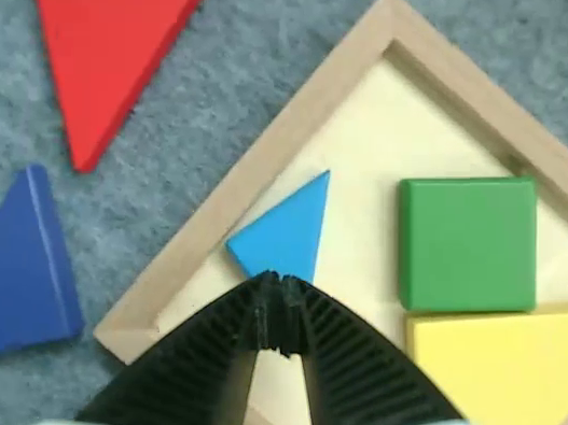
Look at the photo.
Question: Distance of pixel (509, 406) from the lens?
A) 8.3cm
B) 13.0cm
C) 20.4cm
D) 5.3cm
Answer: B) 13.0cm

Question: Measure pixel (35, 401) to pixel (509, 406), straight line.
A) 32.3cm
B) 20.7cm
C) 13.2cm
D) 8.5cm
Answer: C) 13.2cm

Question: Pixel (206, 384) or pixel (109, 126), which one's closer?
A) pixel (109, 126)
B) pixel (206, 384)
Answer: B) pixel (206, 384)

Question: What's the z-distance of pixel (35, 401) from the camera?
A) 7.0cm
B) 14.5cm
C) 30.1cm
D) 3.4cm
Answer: B) 14.5cm

